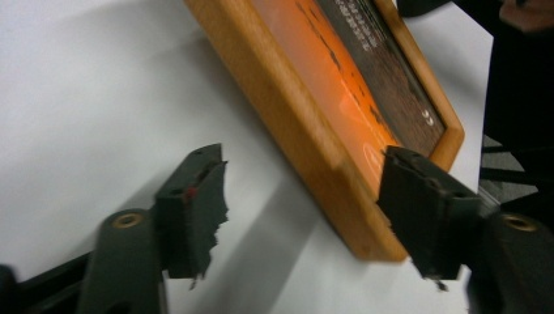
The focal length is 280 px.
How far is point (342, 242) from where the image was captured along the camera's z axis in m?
0.133

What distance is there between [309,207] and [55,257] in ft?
0.320

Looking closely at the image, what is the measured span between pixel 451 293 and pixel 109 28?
217 millimetres

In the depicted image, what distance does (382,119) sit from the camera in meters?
0.161

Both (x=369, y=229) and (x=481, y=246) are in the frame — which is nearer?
(x=481, y=246)

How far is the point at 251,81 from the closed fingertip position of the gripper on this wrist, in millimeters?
44

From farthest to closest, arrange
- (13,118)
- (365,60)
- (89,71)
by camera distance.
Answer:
1. (365,60)
2. (89,71)
3. (13,118)

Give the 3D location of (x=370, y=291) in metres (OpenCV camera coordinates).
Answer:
(0.042, 0.060, 0.127)

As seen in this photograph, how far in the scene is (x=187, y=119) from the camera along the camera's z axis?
0.434 ft

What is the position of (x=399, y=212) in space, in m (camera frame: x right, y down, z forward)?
(0.037, 0.017, 0.087)

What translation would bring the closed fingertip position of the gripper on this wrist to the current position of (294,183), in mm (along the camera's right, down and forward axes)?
(-1, 5, 25)

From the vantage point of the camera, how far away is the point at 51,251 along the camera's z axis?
3.59 inches

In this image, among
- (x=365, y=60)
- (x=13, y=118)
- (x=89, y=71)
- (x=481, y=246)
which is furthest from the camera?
(x=365, y=60)

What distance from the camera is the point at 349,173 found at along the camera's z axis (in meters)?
0.109

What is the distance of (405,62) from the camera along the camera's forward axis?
0.188 meters

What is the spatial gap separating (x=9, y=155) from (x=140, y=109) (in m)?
0.047

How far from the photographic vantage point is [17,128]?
0.339ft

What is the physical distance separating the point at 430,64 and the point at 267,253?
0.748 ft

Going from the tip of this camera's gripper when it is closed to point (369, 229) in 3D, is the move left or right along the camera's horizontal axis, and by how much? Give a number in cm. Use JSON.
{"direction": "right", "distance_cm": 2.4}

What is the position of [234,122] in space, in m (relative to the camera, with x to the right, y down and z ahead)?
(-0.021, -0.017, 0.142)

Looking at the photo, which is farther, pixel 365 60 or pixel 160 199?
pixel 365 60

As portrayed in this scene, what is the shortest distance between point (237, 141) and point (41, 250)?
8.2cm

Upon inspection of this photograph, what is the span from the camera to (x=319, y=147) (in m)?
0.110

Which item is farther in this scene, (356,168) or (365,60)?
(365,60)

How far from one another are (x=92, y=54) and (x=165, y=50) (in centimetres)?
3.3

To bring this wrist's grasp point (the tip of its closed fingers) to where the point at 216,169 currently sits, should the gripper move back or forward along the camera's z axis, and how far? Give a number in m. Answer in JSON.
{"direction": "back", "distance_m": 0.029}

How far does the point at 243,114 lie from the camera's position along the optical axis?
14.6 cm
